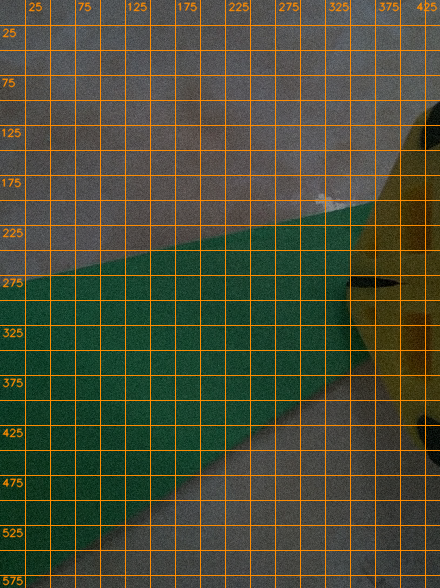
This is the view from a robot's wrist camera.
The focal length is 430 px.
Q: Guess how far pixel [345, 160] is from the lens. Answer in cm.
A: 10.9
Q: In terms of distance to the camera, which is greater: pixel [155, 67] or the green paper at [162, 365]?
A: pixel [155, 67]
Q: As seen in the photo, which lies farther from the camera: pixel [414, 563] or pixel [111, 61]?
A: pixel [111, 61]
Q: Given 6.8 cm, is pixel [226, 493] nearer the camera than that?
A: no
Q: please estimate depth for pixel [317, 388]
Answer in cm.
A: 9.2
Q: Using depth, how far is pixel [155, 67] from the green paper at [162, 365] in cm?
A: 9.3
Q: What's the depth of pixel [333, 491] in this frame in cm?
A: 8.6
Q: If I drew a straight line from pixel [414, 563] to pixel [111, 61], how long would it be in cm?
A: 15.5
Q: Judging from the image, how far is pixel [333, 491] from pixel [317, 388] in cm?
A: 2.0
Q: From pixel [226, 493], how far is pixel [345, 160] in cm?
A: 8.4
